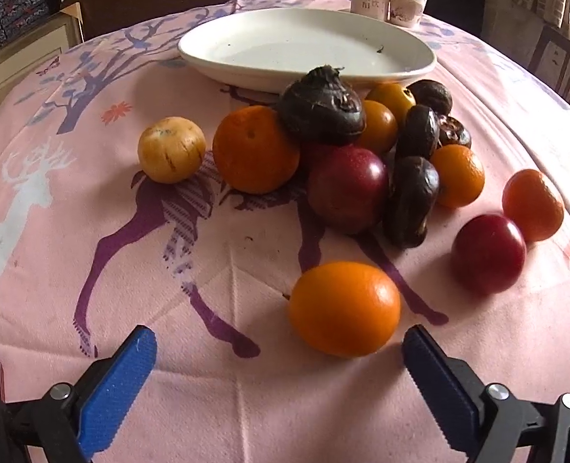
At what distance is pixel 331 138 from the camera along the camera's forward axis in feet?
0.43

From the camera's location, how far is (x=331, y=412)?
3.80 inches

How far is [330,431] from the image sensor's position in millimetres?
92

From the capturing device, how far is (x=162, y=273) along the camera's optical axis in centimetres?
13.5

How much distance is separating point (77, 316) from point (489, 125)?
332 mm

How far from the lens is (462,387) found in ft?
0.22

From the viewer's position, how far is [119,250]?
0.468 ft

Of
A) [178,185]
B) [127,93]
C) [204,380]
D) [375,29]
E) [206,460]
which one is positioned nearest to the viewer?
[206,460]

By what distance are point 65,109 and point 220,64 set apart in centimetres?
20.9

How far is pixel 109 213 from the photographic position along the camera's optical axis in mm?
158

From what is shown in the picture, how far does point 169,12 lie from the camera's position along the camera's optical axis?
33.65 inches

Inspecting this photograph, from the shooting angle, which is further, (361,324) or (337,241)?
(337,241)

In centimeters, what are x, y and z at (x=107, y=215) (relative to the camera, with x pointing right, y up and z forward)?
(-10.6, 1.1, 15.8)

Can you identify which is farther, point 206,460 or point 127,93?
point 127,93

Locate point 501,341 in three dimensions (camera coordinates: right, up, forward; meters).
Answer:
(0.100, -0.049, 0.105)

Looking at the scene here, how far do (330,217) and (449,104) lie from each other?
0.470 feet

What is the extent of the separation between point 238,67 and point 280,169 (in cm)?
9.5

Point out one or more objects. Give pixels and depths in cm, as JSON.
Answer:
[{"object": "desk", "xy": [234, 461], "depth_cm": 8.4}, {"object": "paper cup", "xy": [409, 2], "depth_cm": 35.6}, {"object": "dark red round fruit", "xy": [489, 246], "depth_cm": 10.7}, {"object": "small orange mandarin", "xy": [534, 203], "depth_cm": 12.2}, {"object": "white plate", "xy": [307, 52], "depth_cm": 28.2}, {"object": "pale yellow speckled fruit", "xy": [171, 149], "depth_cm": 14.9}]
